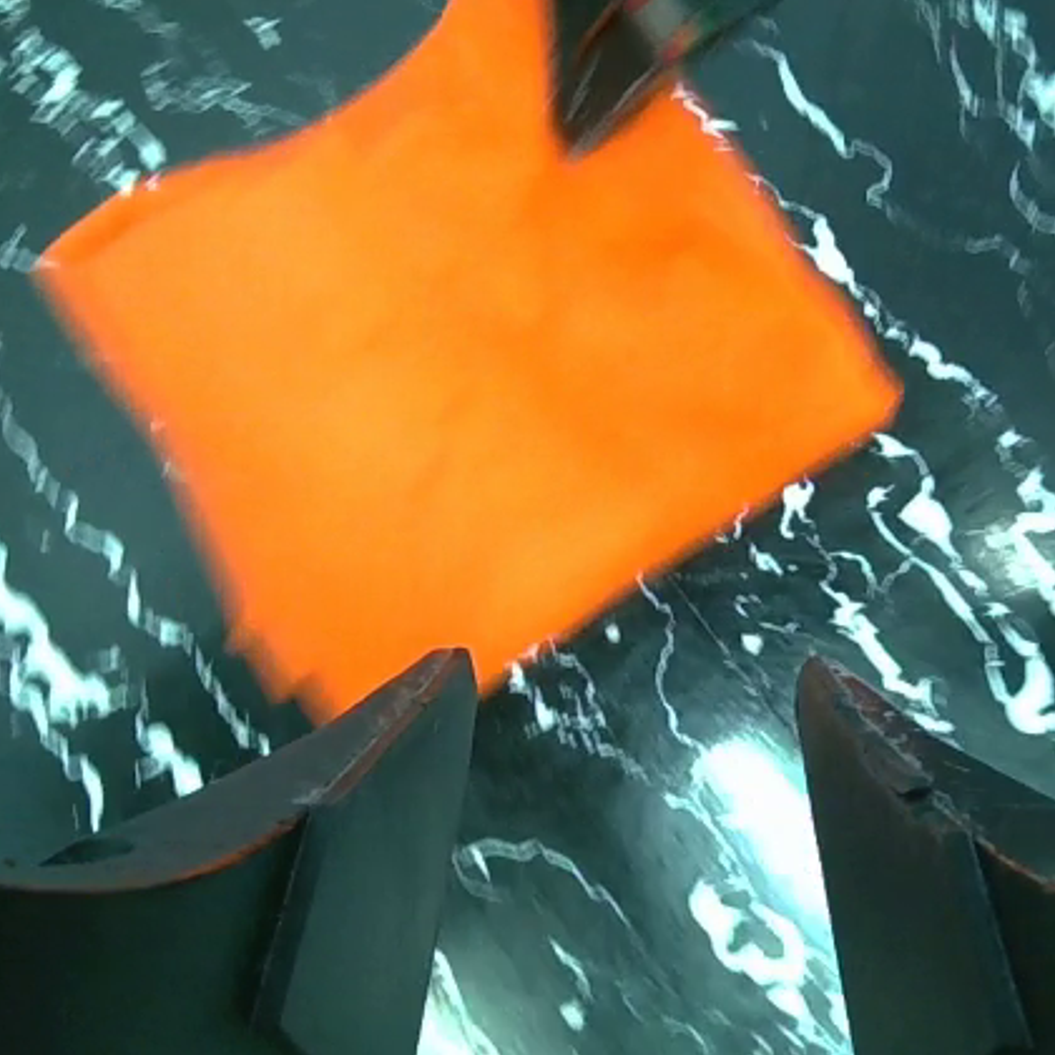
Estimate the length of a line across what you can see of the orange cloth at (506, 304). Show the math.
Actual span ≈ 24.7 cm
Opposite edges: (190, 520), (732, 152)
Span in the image = sqrt((732 - 190)^2 + (520 - 152)^2) = 655 px
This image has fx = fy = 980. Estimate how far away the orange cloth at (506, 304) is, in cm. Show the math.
Depth = focal length * actual span / span in the image = 980 * 24.7 / 655 = 37.0 cm
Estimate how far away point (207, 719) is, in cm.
33.3
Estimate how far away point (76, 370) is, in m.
0.359
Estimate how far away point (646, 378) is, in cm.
34.7
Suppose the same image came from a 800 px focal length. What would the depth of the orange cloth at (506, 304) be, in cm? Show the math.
Depth = focal length * actual span / span in the image = 800 * 24.7 / 655 = 30.2 cm
